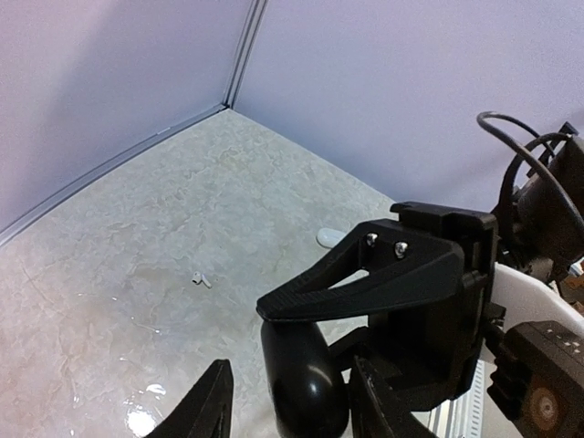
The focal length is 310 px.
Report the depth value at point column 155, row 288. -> roughly 40.4cm
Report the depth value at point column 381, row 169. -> roughly 83.4cm
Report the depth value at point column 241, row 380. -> roughly 35.6cm
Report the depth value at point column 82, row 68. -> roughly 37.5cm
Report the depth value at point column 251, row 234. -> roughly 54.4cm
